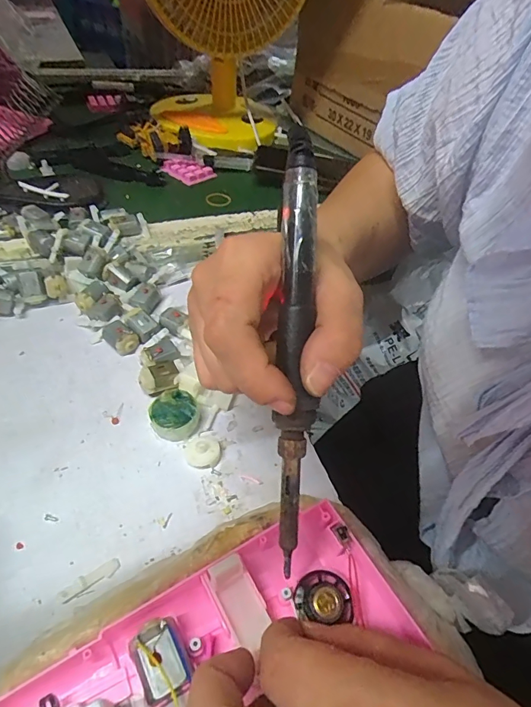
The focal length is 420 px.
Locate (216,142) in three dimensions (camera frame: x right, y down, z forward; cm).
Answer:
(-6.9, -29.6, 59.0)

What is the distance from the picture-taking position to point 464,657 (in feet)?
0.640

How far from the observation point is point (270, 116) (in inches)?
26.53

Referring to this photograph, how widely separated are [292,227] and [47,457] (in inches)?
8.44

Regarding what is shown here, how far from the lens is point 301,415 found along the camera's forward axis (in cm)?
18.0

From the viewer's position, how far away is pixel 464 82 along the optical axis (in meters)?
0.239

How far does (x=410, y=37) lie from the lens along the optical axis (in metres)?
0.516

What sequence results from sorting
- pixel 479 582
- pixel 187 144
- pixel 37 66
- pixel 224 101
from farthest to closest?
pixel 37 66, pixel 224 101, pixel 187 144, pixel 479 582

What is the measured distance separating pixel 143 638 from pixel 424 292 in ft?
2.315

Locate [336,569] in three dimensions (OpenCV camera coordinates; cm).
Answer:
(3.5, 10.7, 20.7)

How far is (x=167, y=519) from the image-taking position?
0.827ft

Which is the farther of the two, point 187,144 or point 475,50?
point 187,144

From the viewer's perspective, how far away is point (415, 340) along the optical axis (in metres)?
0.785

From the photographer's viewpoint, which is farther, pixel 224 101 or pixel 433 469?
pixel 224 101

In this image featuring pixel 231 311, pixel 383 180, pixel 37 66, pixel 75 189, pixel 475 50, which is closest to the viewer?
pixel 231 311

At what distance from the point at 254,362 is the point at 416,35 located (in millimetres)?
563

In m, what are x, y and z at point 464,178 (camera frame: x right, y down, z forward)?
(0.115, -0.101, 0.243)

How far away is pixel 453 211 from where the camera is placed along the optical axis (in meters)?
0.264

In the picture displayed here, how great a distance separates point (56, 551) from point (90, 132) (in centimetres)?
55.4

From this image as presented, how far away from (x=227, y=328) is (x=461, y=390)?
0.478ft

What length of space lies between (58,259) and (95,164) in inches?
8.57

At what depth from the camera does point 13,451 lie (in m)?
0.274

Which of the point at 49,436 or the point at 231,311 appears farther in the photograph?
the point at 49,436
